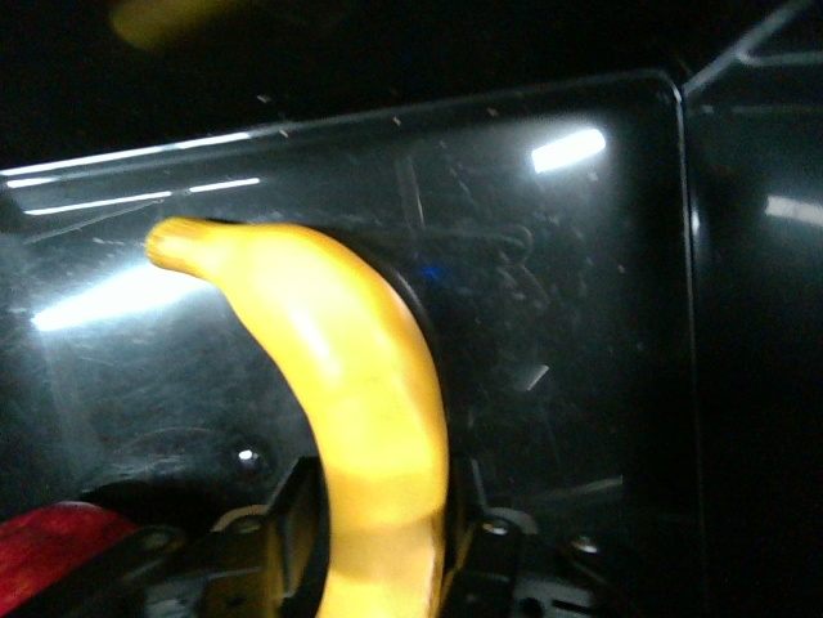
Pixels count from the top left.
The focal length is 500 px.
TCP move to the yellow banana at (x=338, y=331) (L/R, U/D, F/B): left 9 millimeters; up 61 millimeters; back 36 millimeters
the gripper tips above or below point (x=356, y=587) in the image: above
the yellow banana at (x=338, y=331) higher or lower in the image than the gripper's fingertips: higher
